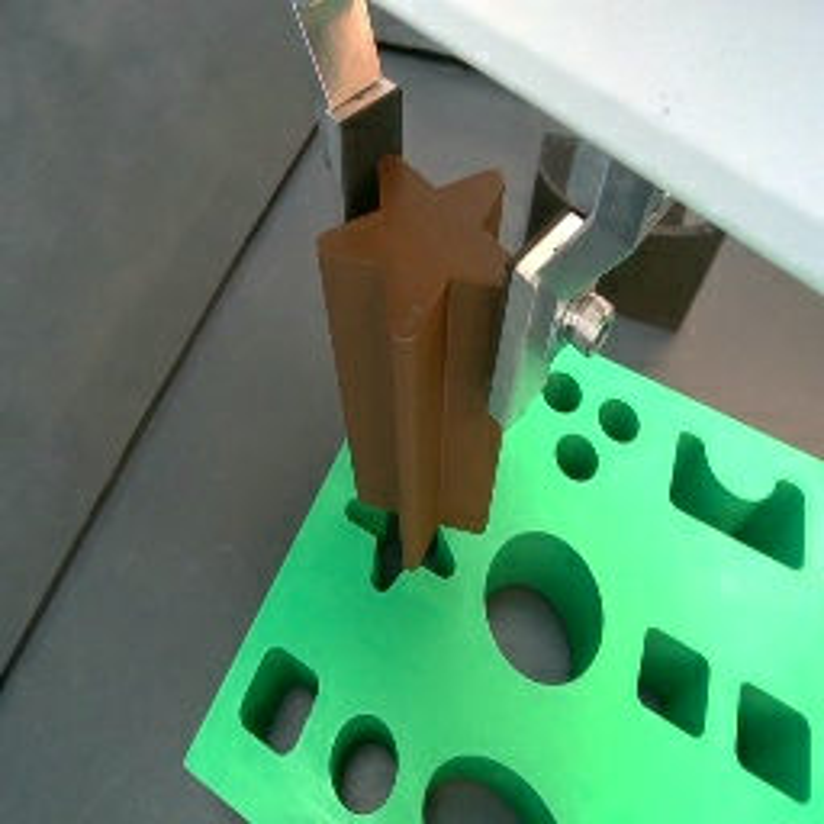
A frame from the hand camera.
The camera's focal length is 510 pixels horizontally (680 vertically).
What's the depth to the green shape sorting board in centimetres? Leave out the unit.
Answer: 23.7
